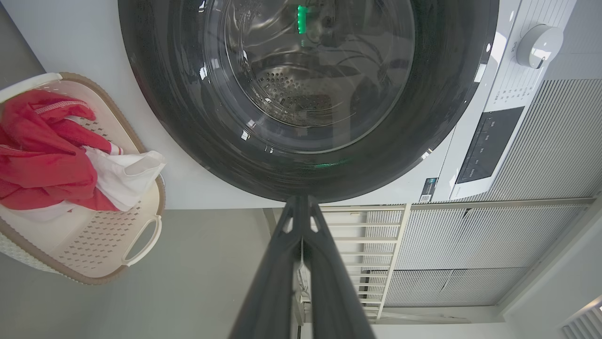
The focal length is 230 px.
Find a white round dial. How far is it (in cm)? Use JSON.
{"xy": [541, 44], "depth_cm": 30.6}
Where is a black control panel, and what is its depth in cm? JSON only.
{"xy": [489, 143], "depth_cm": 42.4}
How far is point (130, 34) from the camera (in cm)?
29.8
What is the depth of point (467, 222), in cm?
184.3
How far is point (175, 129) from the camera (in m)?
0.382
